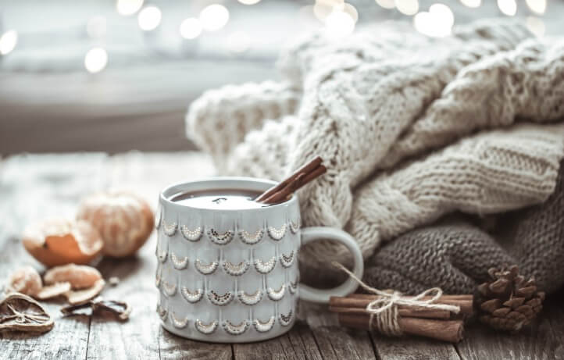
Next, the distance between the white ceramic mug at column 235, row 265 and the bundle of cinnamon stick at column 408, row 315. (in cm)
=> 10.8cm.
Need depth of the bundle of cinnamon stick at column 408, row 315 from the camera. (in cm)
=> 61.5cm.
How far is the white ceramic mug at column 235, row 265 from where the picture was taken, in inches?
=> 23.3in.
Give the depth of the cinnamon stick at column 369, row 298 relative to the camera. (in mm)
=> 625mm.
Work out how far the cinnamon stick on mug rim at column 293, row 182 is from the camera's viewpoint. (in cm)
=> 61.2cm.
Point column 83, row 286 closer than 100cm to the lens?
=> Yes.
